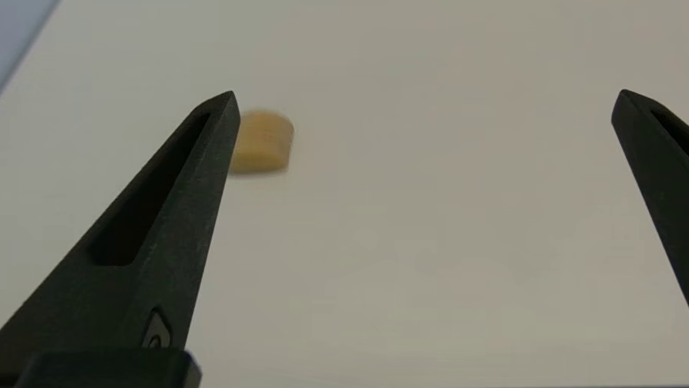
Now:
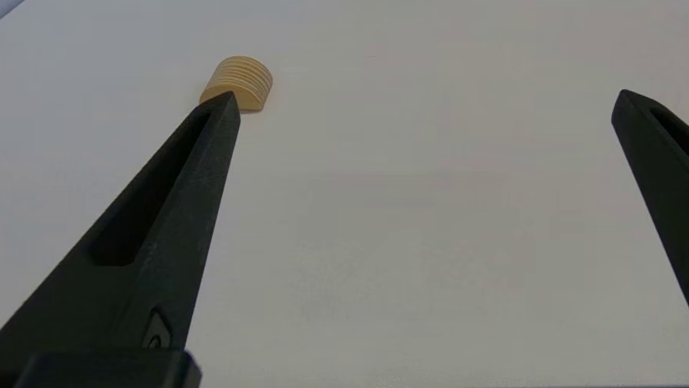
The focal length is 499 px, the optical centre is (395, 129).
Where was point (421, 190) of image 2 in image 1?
[455, 260]
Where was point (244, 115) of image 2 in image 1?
[270, 175]
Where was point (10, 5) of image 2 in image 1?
[23, 46]
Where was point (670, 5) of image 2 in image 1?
out of view
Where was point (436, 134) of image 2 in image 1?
[467, 185]
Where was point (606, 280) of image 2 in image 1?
[649, 365]
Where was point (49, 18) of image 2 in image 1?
[63, 62]
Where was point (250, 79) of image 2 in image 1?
[270, 139]
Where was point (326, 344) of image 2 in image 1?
out of view
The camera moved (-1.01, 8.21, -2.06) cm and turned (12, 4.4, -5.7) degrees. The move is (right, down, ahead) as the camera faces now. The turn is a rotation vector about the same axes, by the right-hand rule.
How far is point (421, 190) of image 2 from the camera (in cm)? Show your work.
Same point in image 1: (455, 260)
Lens distortion: small
Without the rotation = (455, 260) rotated by (-12, -4.4, 5.7) degrees = (400, 383)
Disparity in y = 383 - 190 = 193 px
Pixels from centre = 383 - 129 = 254 px
Depth = (focal length * move down - pixels from centre * move ahead) / disparity = (499 * 8.21 - 254 * (-2.06)) / 193 = (4096.79 - (-523.24)) / 193 = 4620.03 / 193 = 23.9 cm
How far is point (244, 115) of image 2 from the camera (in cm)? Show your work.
Same point in image 1: (270, 175)
Lens distortion: small
Without the rotation = (270, 175) rotated by (-12, -4.4, 5.7) degrees = (213, 271)
Disparity in y = 271 - 115 = 156 px
Pixels from centre = 271 - 129 = 142 px
Depth = (focal length * move down - pixels from centre * move ahead) / disparity = (499 * 8.21 - 142 * (-2.06)) / 156 = (4096.79 - (-292.52)) / 156 = 4389.31 / 156 = 28.1 cm
